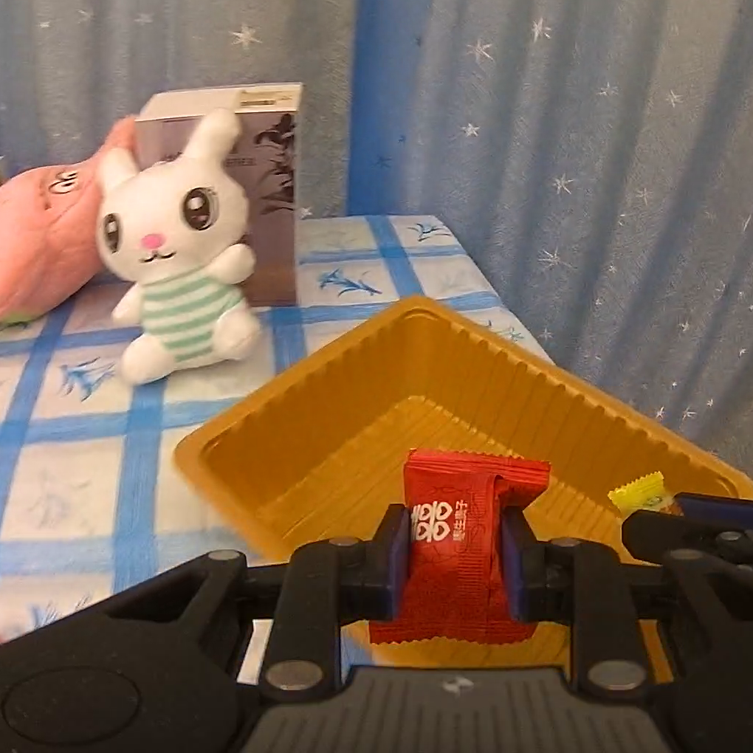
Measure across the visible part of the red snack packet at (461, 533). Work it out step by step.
Physical size: about 5.1 cm
Endpoints: (451, 639), (469, 452)
Apparent size = sqrt((469 - 451)^2 + (639 - 452)^2) = 188 px
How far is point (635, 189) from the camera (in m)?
0.63
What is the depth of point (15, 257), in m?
0.35
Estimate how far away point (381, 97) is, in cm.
59.5
